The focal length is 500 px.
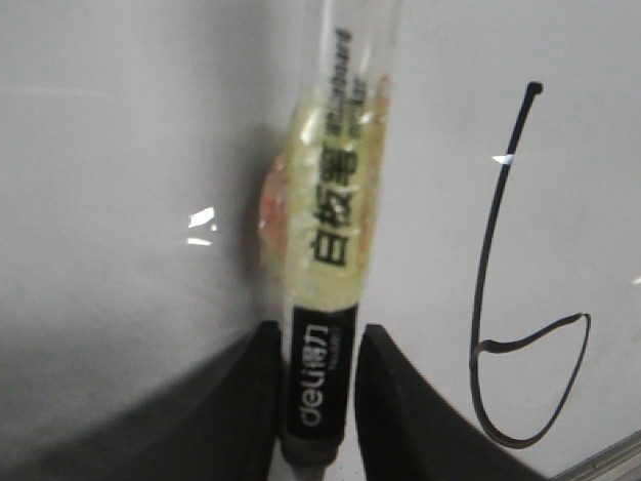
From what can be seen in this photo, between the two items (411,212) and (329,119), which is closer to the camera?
(329,119)

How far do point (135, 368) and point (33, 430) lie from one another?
0.022 m

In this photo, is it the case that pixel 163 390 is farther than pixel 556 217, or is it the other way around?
pixel 556 217

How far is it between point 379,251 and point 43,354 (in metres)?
0.078

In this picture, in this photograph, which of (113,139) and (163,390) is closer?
(113,139)

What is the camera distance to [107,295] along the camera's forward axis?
102 millimetres

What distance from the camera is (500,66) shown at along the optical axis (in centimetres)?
13.2

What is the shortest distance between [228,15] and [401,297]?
8.4 centimetres

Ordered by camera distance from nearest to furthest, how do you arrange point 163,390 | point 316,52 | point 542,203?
point 316,52
point 163,390
point 542,203

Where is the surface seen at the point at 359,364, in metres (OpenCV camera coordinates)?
(0.007, 0.023, 0.094)

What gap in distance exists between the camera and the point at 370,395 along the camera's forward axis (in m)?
0.084

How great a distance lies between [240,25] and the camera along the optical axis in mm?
96

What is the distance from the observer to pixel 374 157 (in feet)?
0.312

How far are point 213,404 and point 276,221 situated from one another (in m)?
0.037

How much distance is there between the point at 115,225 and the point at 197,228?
0.052ft

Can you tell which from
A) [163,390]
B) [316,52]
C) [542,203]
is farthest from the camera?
[542,203]

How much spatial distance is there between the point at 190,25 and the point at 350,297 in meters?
0.061

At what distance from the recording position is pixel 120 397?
113 millimetres

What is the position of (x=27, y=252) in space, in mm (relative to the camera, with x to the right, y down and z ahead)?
(-53, 2, 93)

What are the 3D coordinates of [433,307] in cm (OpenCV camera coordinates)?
(3.3, 1.9, 14.9)

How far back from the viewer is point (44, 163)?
0.090 meters

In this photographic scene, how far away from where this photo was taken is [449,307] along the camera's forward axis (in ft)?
0.501

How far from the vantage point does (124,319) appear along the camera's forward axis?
0.107 m
